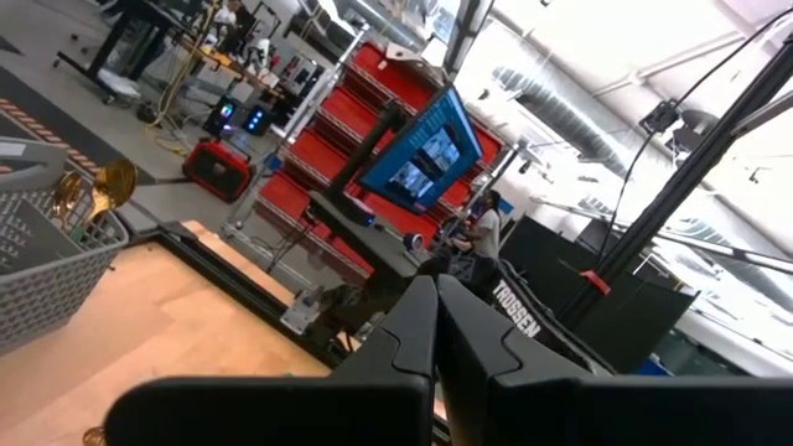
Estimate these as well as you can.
### Give me the depth of the basket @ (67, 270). (in cm) Leave out the unit.
39.8

### Horizontal alignment with the basket requires moving which way, left or right?
left

